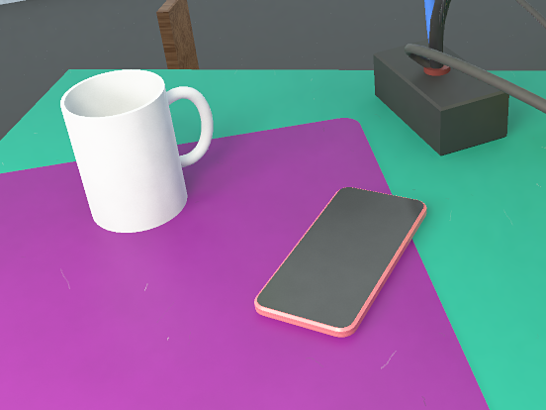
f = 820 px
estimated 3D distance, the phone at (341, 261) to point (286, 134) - 8.2 in
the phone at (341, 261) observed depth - 23.2 in
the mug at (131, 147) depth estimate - 24.3 in
